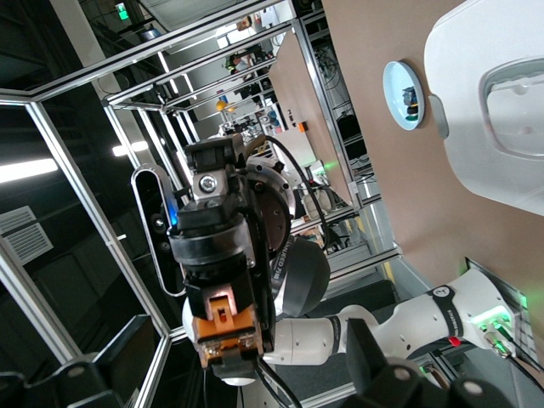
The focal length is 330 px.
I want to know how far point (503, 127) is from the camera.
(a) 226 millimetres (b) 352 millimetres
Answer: (b) 352 millimetres
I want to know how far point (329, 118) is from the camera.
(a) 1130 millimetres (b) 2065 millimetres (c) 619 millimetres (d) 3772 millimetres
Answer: (b) 2065 millimetres
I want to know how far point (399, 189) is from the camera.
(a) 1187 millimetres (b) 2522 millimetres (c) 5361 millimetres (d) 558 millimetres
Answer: (a) 1187 millimetres
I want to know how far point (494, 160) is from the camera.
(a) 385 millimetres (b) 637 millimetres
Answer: (a) 385 millimetres
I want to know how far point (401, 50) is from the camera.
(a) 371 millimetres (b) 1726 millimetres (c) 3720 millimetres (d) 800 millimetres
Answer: (d) 800 millimetres
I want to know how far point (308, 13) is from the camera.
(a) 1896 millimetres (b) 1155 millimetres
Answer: (a) 1896 millimetres
